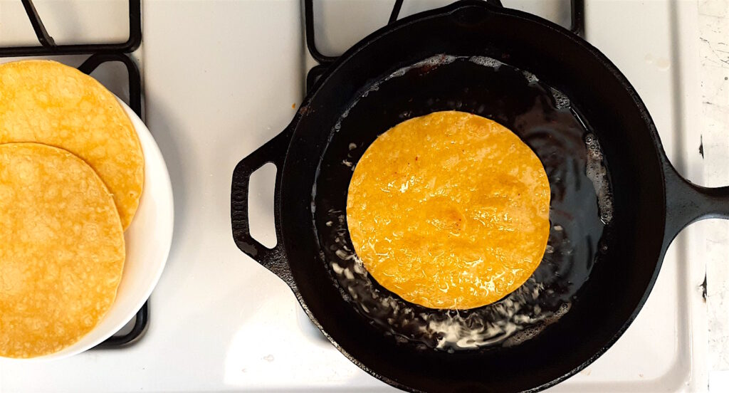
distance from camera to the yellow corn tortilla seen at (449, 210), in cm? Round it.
About 54 cm from the camera.

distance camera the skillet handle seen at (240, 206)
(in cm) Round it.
It's 48 cm away.

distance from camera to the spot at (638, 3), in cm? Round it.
I'd say 53 cm.

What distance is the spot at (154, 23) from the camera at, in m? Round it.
The camera is 0.52 m from the spot at (154, 23).

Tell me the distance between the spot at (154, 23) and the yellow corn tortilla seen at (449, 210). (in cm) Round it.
About 26 cm.

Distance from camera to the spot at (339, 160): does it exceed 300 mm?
Yes

